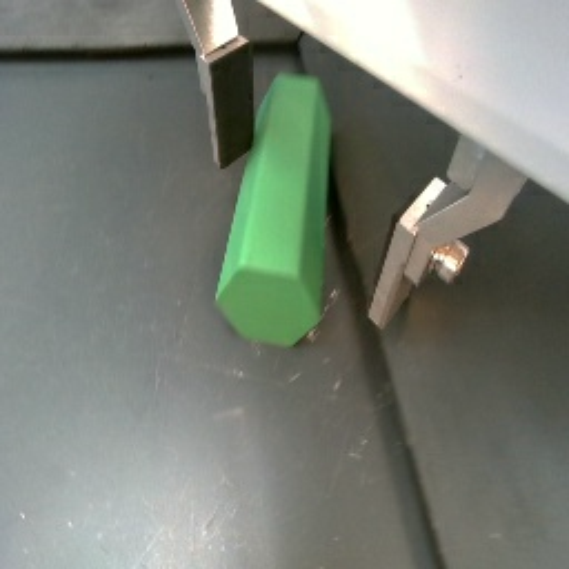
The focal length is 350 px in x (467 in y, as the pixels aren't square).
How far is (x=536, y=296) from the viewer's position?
0.355 feet

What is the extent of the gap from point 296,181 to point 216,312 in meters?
0.06

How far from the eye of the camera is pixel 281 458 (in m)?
0.13

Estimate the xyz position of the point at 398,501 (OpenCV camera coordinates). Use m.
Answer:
(0.043, 0.057, 0.123)

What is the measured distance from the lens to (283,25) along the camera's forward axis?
0.26 meters

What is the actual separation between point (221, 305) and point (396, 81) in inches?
3.45

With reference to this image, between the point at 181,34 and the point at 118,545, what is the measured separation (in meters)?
0.24

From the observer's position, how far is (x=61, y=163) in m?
0.20

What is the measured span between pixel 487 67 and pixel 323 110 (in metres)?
0.13

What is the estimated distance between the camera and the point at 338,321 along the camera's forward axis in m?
0.16

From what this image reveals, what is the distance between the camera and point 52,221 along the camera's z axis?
175mm

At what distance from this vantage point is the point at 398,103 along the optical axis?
171mm

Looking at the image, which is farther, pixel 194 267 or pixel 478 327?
pixel 194 267

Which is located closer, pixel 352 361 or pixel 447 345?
pixel 447 345

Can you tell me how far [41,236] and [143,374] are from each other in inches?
3.24

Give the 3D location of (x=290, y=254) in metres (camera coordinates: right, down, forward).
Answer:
(0.004, -0.009, 0.126)

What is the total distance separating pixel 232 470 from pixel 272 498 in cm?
1.6

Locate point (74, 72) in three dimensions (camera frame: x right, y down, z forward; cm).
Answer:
(-14.0, -11.1, 23.7)

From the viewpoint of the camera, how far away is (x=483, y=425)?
0.356ft

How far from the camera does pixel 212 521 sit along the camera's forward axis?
0.384 ft

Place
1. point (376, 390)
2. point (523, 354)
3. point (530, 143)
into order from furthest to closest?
point (376, 390) → point (523, 354) → point (530, 143)

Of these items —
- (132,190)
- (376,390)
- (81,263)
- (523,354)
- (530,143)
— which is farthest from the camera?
(132,190)

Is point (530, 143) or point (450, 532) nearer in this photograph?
point (530, 143)
